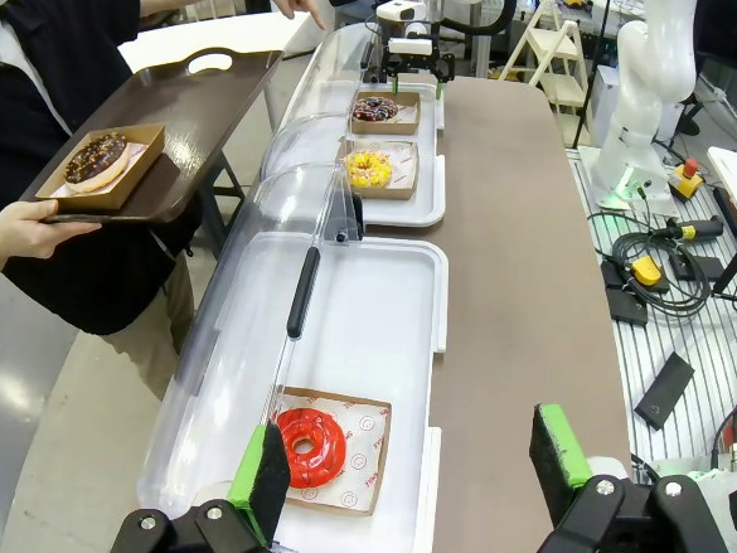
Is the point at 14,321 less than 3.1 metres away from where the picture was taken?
Yes.
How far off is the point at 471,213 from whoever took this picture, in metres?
Close to 0.732 metres.
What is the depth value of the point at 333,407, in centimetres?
Around 50.9 centimetres.
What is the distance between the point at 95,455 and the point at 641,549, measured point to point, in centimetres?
About 170.8 centimetres, straight-line.
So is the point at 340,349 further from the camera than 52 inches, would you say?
No.
